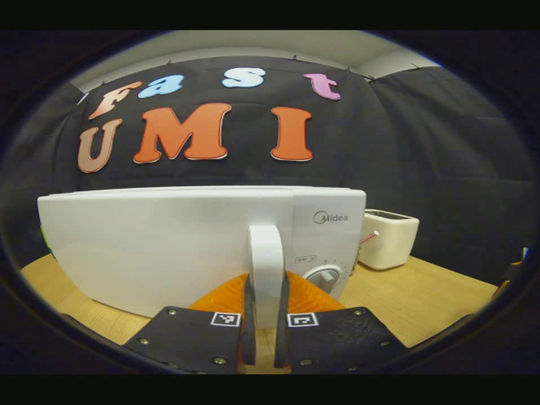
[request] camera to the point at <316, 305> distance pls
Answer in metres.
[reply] approx. 0.092 metres
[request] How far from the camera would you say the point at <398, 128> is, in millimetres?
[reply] approx. 544 millimetres
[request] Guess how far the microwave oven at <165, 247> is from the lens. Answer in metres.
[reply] approx. 0.129 metres
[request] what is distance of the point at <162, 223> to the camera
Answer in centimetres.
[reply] approx. 12.5 centimetres
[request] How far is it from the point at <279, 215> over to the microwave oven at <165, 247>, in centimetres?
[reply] approx. 10.1 centimetres
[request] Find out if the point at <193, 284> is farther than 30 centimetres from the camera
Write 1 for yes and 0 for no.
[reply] 0
